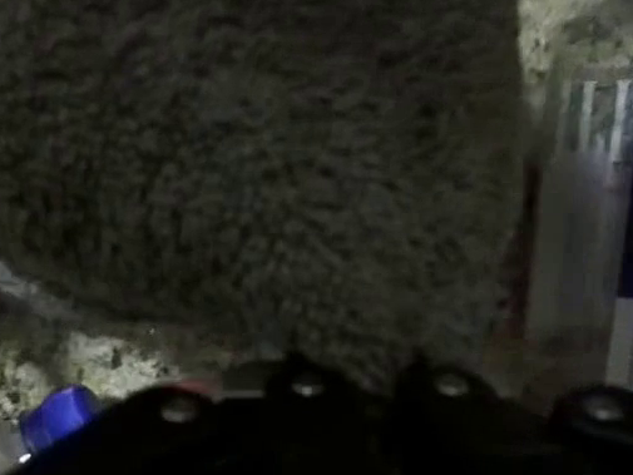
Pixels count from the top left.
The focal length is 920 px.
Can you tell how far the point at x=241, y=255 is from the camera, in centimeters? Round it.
From the lens, the point at x=241, y=255 is about 14 cm away.
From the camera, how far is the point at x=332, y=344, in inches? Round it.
The distance between the lens and the point at x=332, y=344 is 6 in.
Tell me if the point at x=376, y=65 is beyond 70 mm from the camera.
yes
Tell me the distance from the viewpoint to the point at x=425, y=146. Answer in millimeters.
The z-distance from the camera to the point at x=425, y=146 is 152 mm.
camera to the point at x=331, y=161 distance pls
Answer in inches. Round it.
The depth of the point at x=331, y=161 is 6 in.
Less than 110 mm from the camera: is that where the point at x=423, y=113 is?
no
